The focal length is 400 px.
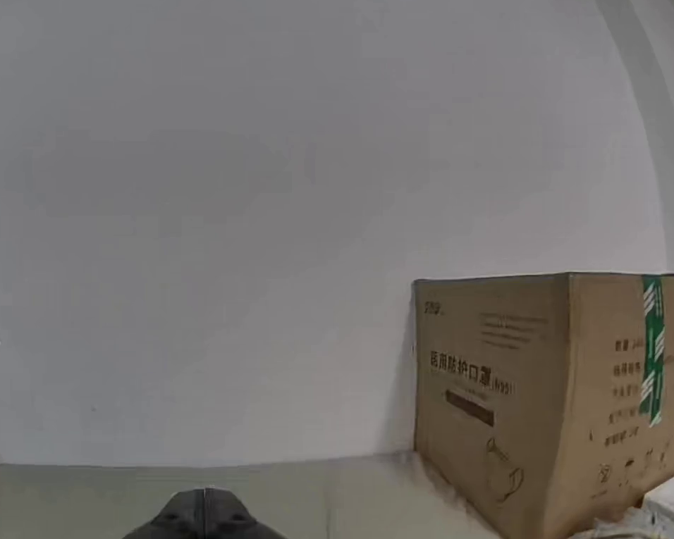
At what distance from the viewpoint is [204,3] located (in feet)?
3.60

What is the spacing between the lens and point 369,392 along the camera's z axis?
45.05 inches

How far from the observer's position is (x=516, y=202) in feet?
4.26

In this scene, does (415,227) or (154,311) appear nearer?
(154,311)

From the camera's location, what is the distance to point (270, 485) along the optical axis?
0.90 m

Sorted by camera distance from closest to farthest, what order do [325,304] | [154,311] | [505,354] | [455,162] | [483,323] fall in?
[505,354] < [483,323] < [154,311] < [325,304] < [455,162]

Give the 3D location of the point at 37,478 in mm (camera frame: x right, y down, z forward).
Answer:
(-789, 572, 765)

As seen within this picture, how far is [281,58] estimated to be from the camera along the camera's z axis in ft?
3.74

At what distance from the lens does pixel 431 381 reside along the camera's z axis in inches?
42.68

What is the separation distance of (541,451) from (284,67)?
1164mm

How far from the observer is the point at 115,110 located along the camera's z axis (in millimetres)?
1006

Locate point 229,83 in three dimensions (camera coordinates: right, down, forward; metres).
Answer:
(-0.282, -0.563, 1.097)

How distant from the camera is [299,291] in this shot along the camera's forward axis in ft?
3.63

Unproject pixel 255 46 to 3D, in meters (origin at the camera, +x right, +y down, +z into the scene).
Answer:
(-0.201, -0.700, 1.125)

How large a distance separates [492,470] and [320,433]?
51.9 centimetres

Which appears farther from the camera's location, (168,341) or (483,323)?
(168,341)

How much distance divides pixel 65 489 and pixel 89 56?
1308mm

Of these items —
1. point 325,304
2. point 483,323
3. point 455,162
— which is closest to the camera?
point 483,323

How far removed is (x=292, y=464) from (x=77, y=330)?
0.73m

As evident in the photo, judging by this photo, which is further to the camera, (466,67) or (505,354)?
(466,67)

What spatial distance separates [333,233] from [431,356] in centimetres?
43.4

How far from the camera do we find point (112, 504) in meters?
0.70

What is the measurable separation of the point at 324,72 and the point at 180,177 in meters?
0.55
